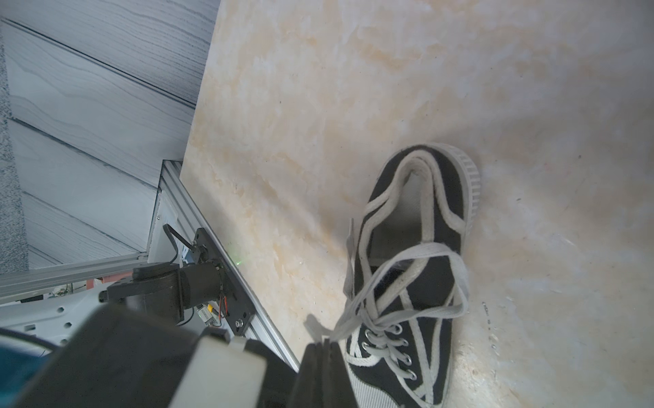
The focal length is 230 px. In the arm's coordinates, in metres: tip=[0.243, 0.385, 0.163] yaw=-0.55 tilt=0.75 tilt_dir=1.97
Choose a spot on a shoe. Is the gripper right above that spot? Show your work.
Shoe: at (407, 274)
Where the gripper would land: (388, 294)
Offset right in the picture ≈ 0.013 m
Offset up in the picture ≈ 0.015 m
Picture right, in the arm's axes = (cos(yaw), sin(yaw)) = (cos(-0.55), sin(-0.55)) = (0.853, -0.523)
Picture up, in the arm's axes = (-sin(yaw), cos(yaw)) = (0.523, 0.853)
Move = offset right · picture right + offset up · picture up = 0.013 · (0.853, -0.523) + 0.015 · (0.523, 0.853) = (0.019, 0.006) m
New position = tip + move = (0.243, 0.385) + (0.019, 0.006) = (0.262, 0.391) m
Length of the move = √(0.019² + 0.006²) = 0.01992 m
Lined up (within 0.02 m)? 0.01992 < 0.02, so yes
